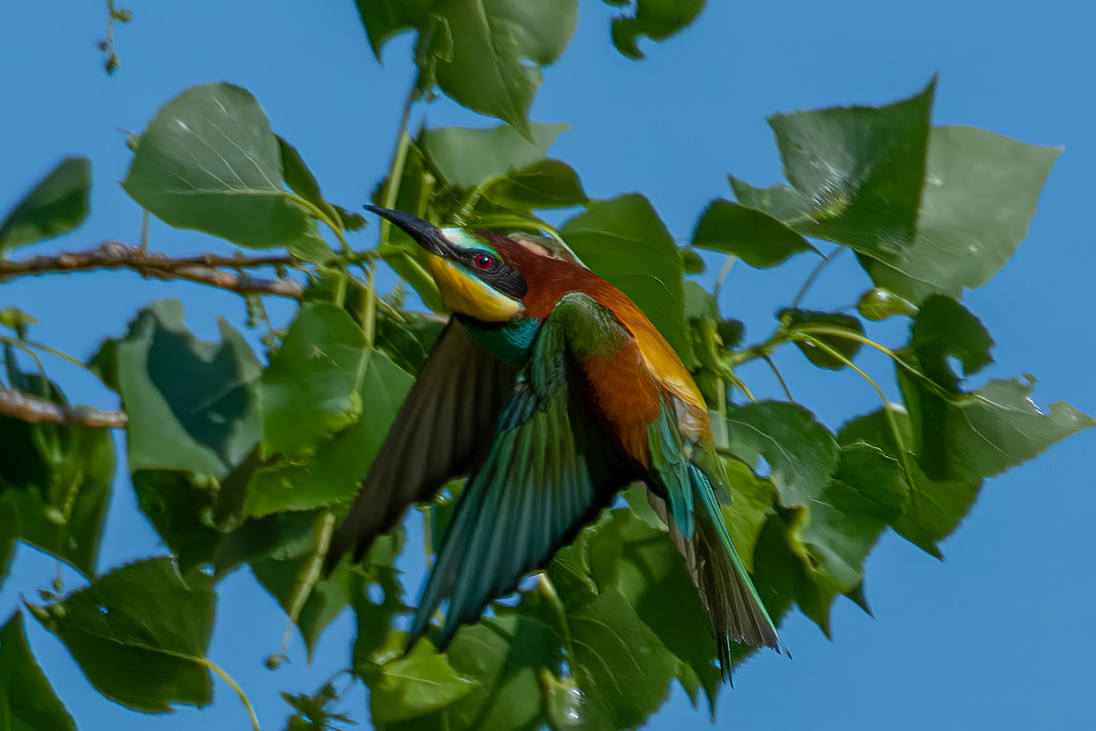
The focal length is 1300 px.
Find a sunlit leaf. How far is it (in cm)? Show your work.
Pixel: (217, 171)
Opposite edges: (153, 118), (322, 243)
Size in pixels = √((322 − 153)² + (243 − 118)²) = 210 px
Actual size ≈ 9.5 cm
Depth = focal length × actual size / size in pixels = 1300 × 9.5 / 210 = 58.8 cm
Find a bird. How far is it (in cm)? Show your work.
Pixel: (547, 435)
Opposite edges: (370, 208), (777, 649)
Size in pixels = √((777 − 370)² + (649 − 208)²) = 600 px
Actual size ≈ 23.2 cm
Depth = focal length × actual size / size in pixels = 1300 × 23.2 / 600 = 50.3 cm
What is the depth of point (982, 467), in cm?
59.9
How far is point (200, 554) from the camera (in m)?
0.633
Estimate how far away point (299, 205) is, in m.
0.599
